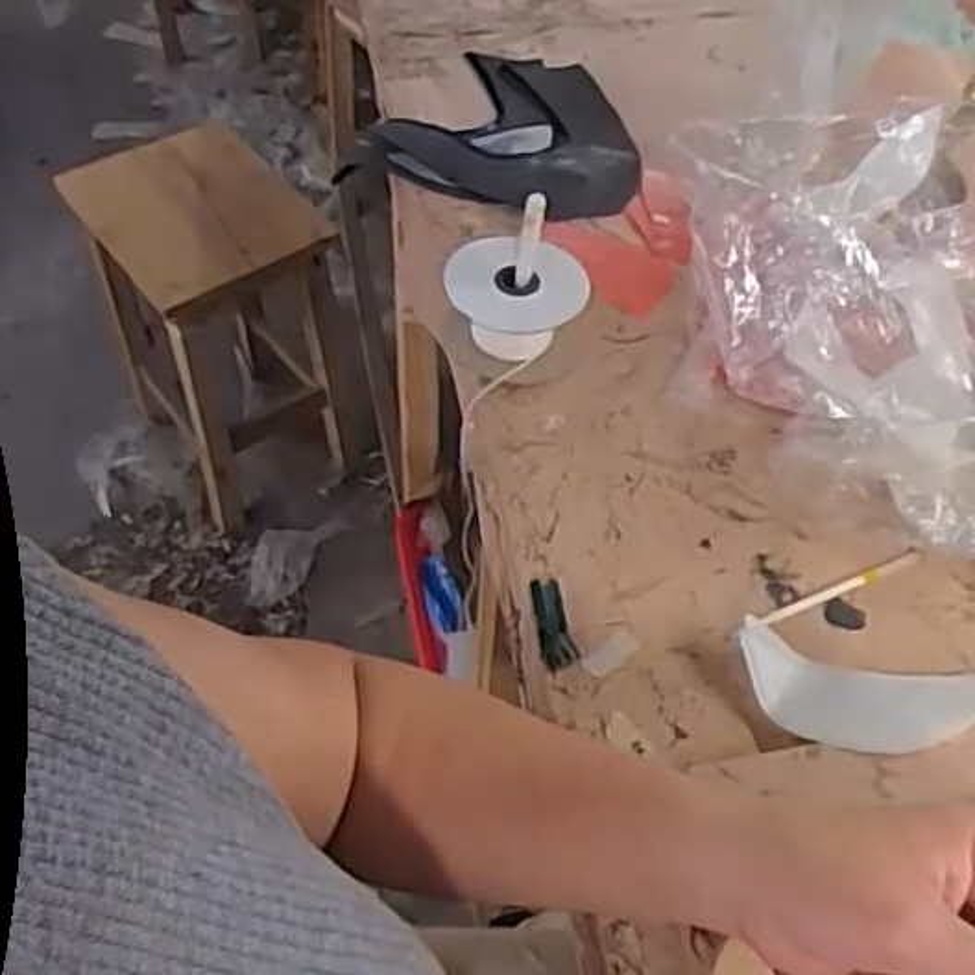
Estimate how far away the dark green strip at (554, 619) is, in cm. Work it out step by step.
Edge pixels: (536, 578), (564, 669)
Physical size ~ 5.2 cm
Size in pixels = sqrt((564 - 536)**2 + (669 - 578)**2) = 95 px
Focal length ~ 1040 px
Depth = focal length * physical size / size in pixels = 1040 * 5.2 / 95 = 56.9 cm
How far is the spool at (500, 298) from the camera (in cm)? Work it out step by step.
Edge pixels: (443, 289), (591, 289)
Physical size ~ 9.7 cm
Size in pixels = 591 - 443 = 148 px
Depth = focal length * physical size / size in pixels = 1040 * 9.7 / 148 = 68.2 cm
